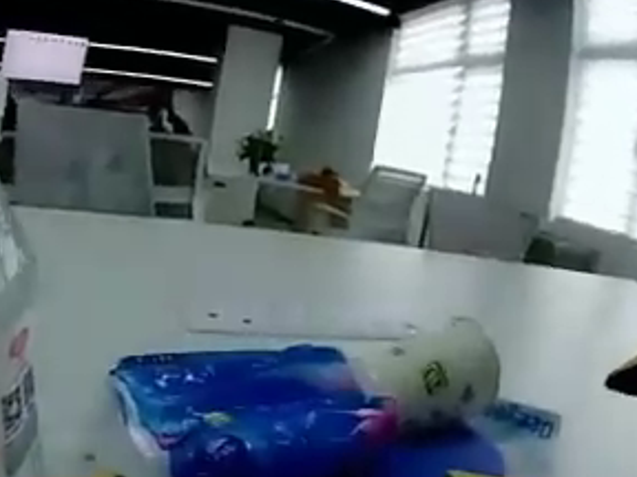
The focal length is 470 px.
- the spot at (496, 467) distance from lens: 0.24 m
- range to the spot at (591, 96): 2.41 m
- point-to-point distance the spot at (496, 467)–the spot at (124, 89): 5.81 m
